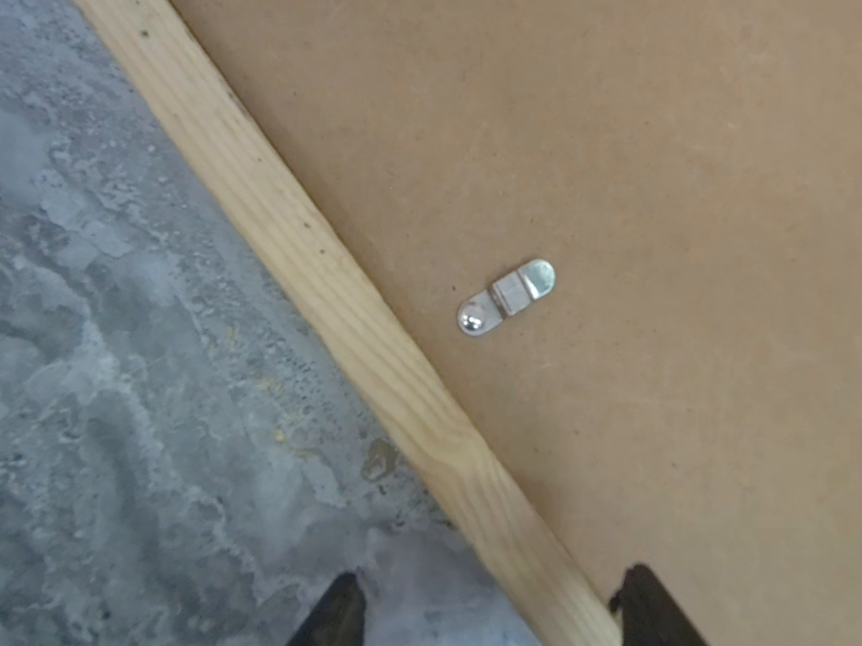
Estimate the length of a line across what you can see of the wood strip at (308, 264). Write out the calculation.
True size ≈ 1.4 cm
Endpoints: (281, 285), (340, 242)
Apparent size = √((340 - 281)² + (285 - 242)²) = 73 px
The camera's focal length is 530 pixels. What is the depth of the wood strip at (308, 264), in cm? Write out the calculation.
Distance = focal length × true size / apparent size = 530 × 1.4 / 73 = 10.2 cm
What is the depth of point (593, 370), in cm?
12.7
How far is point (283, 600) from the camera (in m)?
0.113
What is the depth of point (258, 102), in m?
0.117
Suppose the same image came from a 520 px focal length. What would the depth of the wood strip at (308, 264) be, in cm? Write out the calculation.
Distance = focal length × true size / apparent size = 520 × 1.4 / 73 = 10.0 cm
